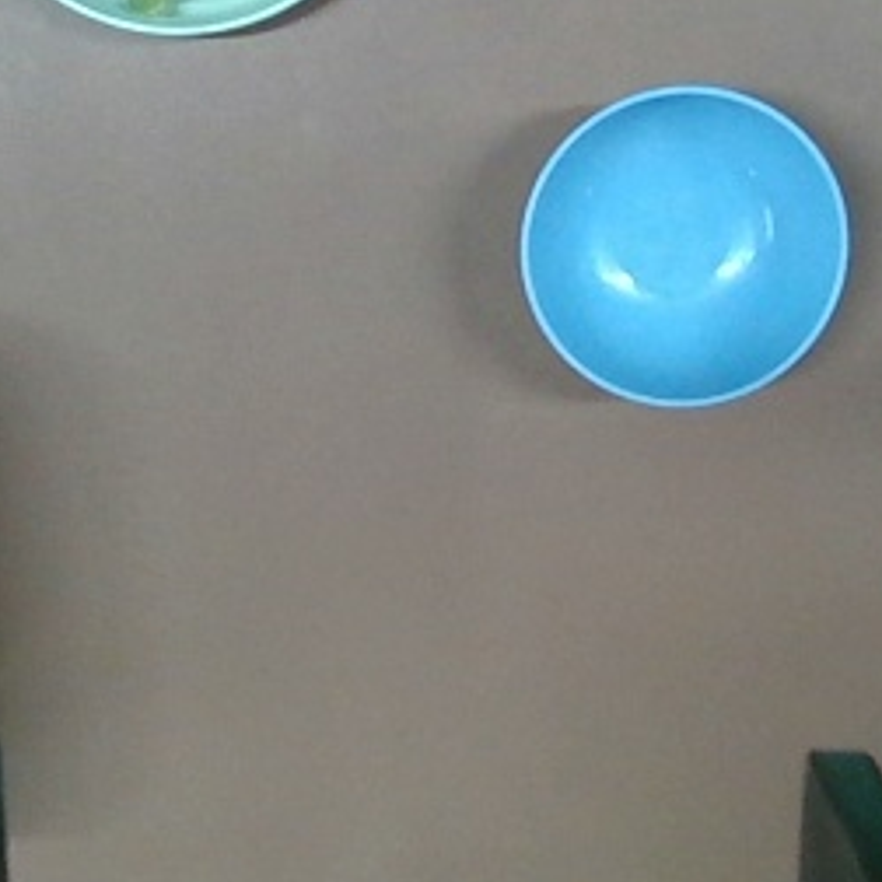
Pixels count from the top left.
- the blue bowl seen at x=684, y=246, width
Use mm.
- Around 136mm.
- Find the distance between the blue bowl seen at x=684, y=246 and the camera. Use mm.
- Around 603mm.
